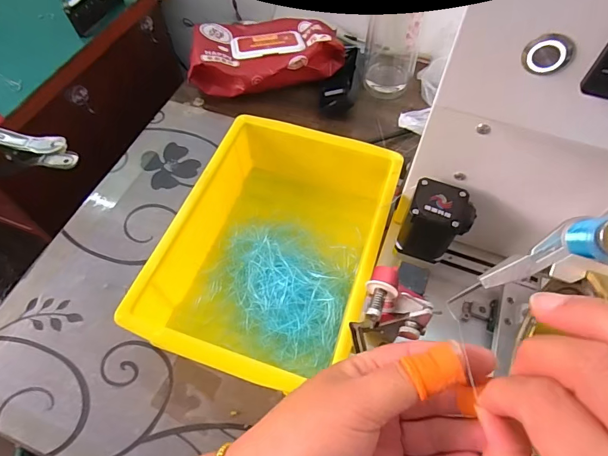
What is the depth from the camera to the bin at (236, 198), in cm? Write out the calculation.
Opposite edges: (295, 125), (221, 371)
Actual span across the line of sight ~ 24.7 cm
Apparent span = sqrt((295 - 221)**2 + (371 - 125)**2) = 257 px
Focal length ~ 390 px
Distance = focal length * actual span / apparent span = 390 * 24.7 / 257 = 37.5 cm
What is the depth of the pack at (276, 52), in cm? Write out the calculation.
Opposite edges: (189, 61), (345, 51)
Actual span across the line of sight ~ 21.7 cm
Apparent span = sqrt((345 - 189)**2 + (61 - 51)**2) = 156 px
Distance = focal length * actual span / apparent span = 390 * 21.7 / 156 = 54.2 cm
